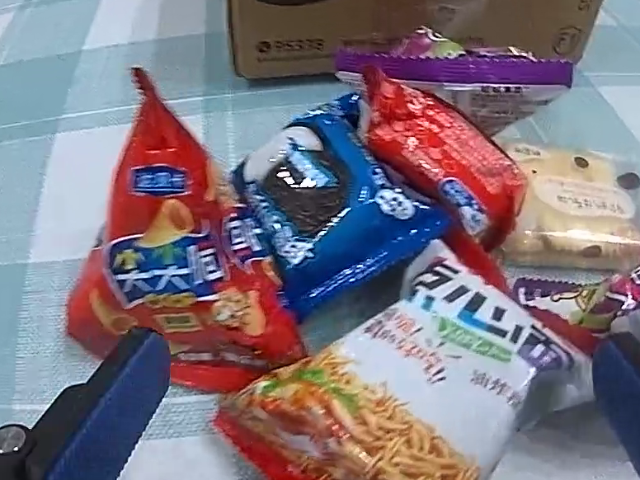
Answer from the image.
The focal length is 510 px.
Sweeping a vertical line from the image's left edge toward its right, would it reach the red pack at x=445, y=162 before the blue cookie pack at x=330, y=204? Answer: No
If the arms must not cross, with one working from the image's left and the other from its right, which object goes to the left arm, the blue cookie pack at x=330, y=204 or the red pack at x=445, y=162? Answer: The blue cookie pack
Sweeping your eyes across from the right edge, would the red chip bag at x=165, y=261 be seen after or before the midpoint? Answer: After
